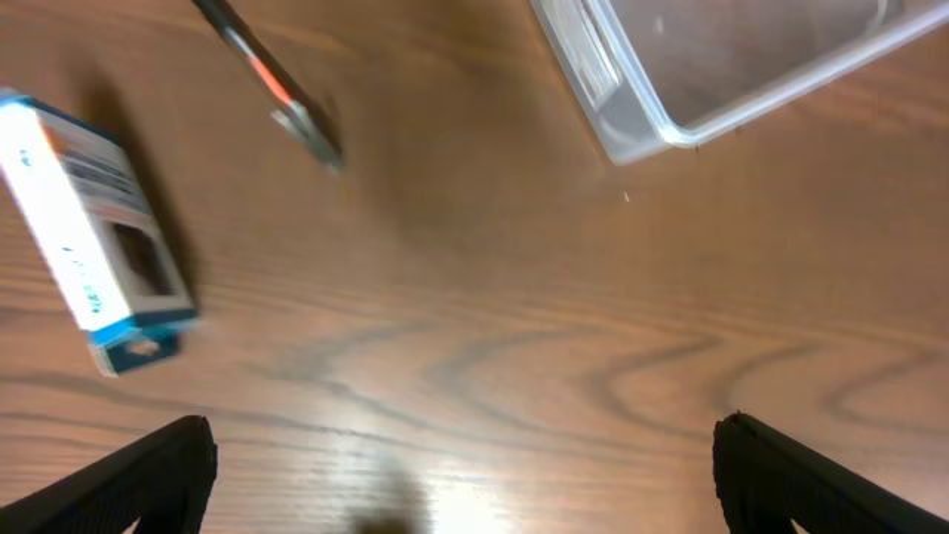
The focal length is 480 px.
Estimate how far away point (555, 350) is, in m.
0.350
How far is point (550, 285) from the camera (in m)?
0.351
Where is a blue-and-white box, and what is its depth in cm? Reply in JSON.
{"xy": [70, 178], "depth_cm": 24.3}
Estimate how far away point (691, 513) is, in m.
0.361
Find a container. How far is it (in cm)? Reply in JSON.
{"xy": [679, 66], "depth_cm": 37.0}
